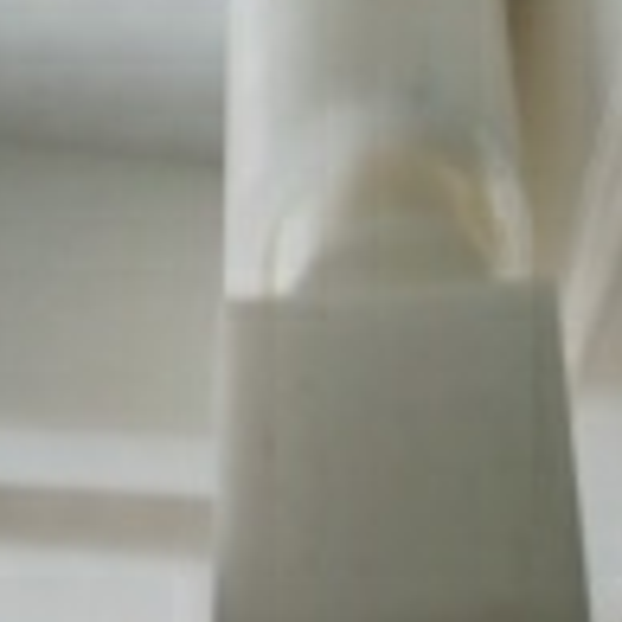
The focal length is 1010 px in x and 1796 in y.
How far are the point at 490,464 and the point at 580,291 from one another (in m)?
0.04

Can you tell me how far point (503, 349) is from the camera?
0.08m

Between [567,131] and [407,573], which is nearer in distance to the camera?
[407,573]

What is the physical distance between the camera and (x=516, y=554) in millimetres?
74

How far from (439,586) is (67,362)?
0.07 meters

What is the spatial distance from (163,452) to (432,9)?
1.79 inches

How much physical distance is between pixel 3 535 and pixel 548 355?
0.08m

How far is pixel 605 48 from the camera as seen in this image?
10.0 centimetres

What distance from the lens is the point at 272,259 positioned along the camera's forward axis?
0.336 feet

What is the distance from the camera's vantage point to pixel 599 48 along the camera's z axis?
3.98 inches

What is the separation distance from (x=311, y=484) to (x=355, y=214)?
0.03m

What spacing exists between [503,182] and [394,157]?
1.2cm

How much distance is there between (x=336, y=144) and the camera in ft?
0.33

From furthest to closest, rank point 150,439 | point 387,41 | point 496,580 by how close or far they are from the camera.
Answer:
1. point 150,439
2. point 387,41
3. point 496,580

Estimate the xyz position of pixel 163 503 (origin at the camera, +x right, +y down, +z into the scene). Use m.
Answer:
(-0.019, 0.014, 0.130)

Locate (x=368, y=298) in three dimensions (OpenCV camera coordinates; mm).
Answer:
(5, -1, 80)

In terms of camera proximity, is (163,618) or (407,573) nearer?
(407,573)

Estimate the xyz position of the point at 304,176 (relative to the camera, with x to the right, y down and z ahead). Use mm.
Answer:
(-1, -8, 101)

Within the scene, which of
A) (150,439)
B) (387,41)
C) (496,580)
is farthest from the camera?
(150,439)

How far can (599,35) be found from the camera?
0.332 feet

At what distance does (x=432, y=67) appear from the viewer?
10.2 centimetres

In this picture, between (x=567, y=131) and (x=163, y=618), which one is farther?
(x=163, y=618)

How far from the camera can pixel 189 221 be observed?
0.443 feet
